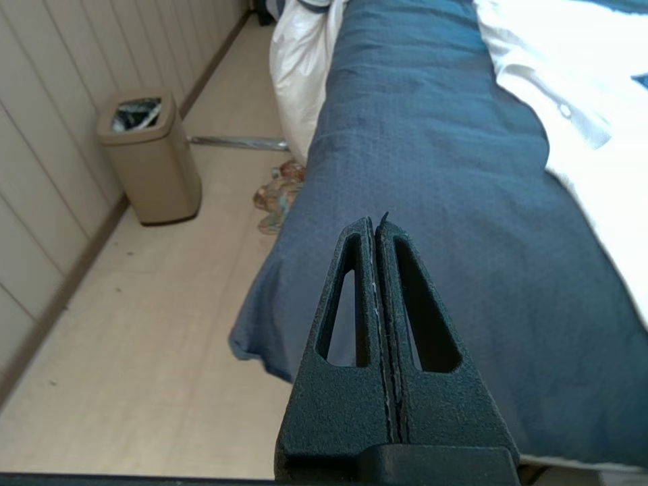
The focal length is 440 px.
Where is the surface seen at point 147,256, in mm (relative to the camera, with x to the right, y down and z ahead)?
(-513, 41, 1284)

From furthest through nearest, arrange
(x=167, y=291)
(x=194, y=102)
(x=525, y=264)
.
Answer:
(x=194, y=102) > (x=167, y=291) > (x=525, y=264)

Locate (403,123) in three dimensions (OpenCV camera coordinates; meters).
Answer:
(0.082, -0.123, 0.451)

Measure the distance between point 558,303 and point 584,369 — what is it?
0.198 feet

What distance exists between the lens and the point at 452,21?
0.635 m

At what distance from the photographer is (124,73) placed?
144.8 cm

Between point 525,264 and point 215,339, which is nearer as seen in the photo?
point 525,264

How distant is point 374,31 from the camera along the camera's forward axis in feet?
2.079

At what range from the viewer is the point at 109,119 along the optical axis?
1283mm

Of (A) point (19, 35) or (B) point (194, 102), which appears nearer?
(A) point (19, 35)

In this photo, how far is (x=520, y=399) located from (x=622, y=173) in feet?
0.691

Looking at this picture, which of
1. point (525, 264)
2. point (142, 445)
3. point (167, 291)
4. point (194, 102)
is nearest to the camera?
point (525, 264)

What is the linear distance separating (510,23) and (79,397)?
1127 mm

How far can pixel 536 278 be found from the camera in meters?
0.344

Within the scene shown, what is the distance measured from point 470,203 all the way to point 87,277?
1.191 metres

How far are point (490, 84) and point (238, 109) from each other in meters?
1.494

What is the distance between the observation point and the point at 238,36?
2238mm

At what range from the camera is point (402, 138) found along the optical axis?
43.6cm

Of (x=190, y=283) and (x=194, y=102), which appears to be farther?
(x=194, y=102)

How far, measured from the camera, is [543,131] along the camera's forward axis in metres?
0.425

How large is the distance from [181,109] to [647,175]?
5.710 ft

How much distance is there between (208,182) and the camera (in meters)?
1.469

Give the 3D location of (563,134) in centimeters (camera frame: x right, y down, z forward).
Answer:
(22.9, -10.4, 41.4)
